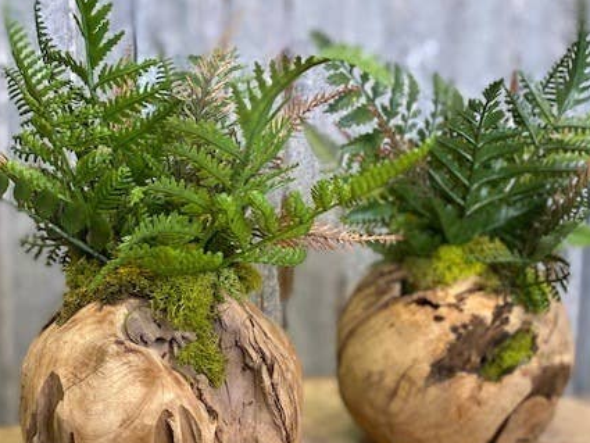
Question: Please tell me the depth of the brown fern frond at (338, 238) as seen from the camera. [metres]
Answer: Its depth is about 0.643 metres.

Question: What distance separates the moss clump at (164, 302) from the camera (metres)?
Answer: The camera is 0.639 metres from the moss clump at (164, 302).

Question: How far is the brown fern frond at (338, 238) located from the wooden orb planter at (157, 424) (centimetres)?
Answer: About 13.8 centimetres.

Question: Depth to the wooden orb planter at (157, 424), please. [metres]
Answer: The depth is 0.611 metres.

